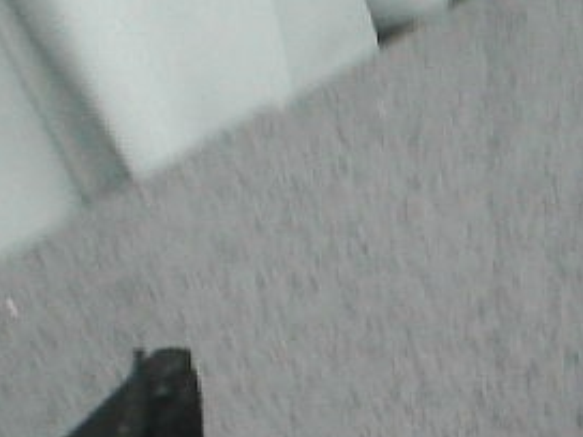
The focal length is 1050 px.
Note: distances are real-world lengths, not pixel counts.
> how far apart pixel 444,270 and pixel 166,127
It comes to 5.3 inches.
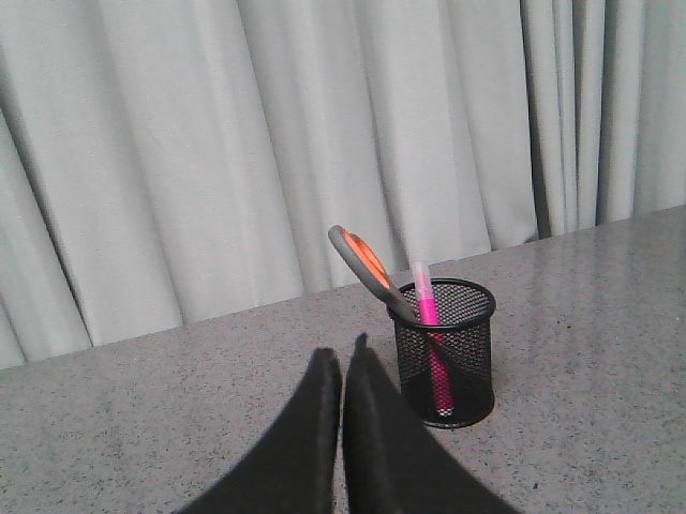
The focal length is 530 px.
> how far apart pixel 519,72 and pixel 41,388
It comes to 27.8 inches.
